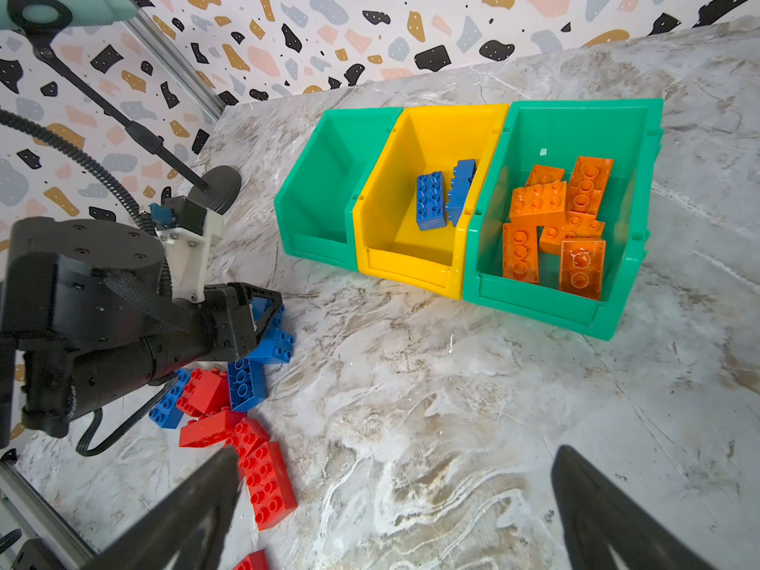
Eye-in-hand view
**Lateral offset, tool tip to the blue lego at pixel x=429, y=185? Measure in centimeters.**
3.7 cm right

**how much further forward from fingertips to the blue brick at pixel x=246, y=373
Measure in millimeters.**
224 mm

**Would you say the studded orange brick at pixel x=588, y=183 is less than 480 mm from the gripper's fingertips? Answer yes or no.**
yes

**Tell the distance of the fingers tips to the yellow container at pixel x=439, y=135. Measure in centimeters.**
35.2 cm

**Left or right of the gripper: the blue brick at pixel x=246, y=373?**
left

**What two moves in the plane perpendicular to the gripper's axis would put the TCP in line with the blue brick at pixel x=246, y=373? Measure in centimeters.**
17.6 cm left and 16.4 cm down

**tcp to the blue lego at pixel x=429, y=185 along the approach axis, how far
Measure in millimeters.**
330 mm

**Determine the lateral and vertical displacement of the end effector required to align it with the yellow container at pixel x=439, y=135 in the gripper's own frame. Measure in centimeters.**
4.7 cm right and 6.6 cm up

